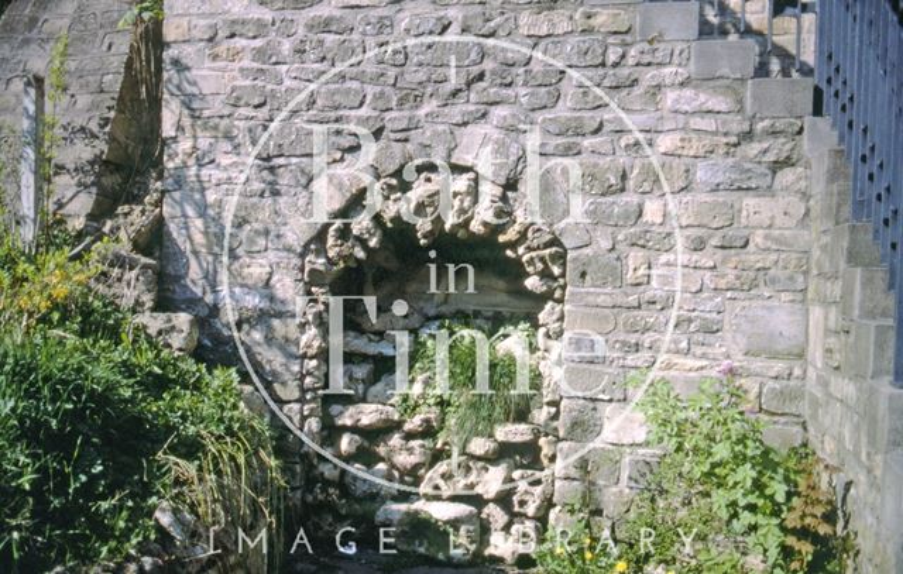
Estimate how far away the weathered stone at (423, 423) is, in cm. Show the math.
Edges: (401, 429), (440, 419)
Real span ≈ 24.0 cm
Span in pixels = sqrt((440 - 401)^2 + (429 - 419)^2) = 40 px
Focal length ≈ 870 px
Depth = focal length * real span / span in pixels = 870 * 24.0 / 40 = 522.0 cm
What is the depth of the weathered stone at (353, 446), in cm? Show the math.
Edges: (338, 445), (365, 444)
Real span ≈ 16.6 cm
Span in pixels = sqrt((365 - 338)^2 + (445 - 444)^2) = 27 px
Depth = focal length * real span / span in pixels = 870 * 16.6 / 27 = 534.9 cm
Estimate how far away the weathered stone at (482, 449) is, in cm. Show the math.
Edges: (466, 445), (499, 450)
Real span ≈ 19.8 cm
Span in pixels = sqrt((499 - 466)^2 + (450 - 445)^2) = 33 px
Depth = focal length * real span / span in pixels = 870 * 19.8 / 33 = 522.0 cm
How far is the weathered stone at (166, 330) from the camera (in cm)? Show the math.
Edges: (133, 322), (198, 323)
Real span ≈ 36.1 cm
Span in pixels = sqrt((198 - 133)^2 + (323 - 322)^2) = 65 px
Depth = focal length * real span / span in pixels = 870 * 36.1 / 65 = 483.2 cm
